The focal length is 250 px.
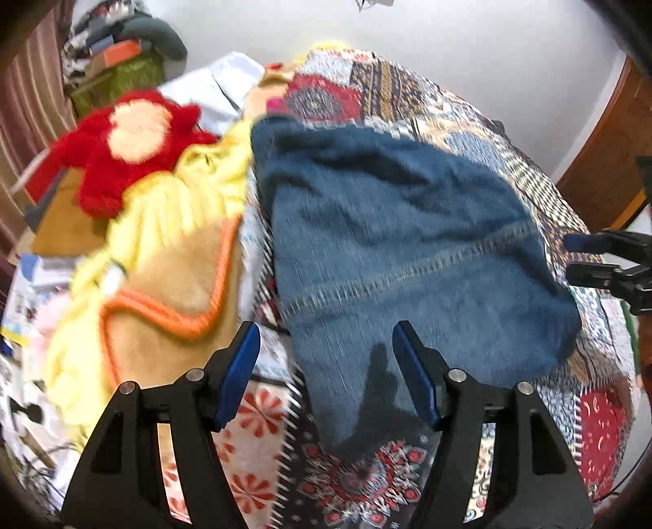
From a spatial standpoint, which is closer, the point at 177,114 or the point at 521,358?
the point at 521,358

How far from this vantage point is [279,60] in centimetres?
105.4

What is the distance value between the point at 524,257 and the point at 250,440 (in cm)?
25.9

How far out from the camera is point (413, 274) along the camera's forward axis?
0.545 feet

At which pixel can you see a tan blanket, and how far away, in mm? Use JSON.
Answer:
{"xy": [179, 269], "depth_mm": 144}

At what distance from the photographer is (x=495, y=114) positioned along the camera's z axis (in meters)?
1.211

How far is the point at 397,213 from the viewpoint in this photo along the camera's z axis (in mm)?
188

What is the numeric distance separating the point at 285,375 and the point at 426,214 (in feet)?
0.582

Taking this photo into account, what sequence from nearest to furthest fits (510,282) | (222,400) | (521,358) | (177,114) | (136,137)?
(222,400) → (521,358) → (510,282) → (136,137) → (177,114)

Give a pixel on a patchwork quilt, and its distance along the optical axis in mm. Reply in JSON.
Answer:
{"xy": [481, 134], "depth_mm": 378}

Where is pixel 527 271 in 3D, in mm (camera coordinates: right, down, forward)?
(151, 7, 144)

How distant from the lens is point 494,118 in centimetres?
123.6

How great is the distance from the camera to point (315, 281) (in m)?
0.171

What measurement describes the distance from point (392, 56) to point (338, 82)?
1008 mm

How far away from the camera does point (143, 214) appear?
0.555ft

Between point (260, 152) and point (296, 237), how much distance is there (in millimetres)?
107

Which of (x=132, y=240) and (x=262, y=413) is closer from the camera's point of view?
(x=132, y=240)

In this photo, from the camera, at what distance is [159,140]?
304mm

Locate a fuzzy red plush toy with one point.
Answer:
(122, 147)

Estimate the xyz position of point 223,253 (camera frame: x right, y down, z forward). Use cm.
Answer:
(-7.7, -0.7, 17.7)
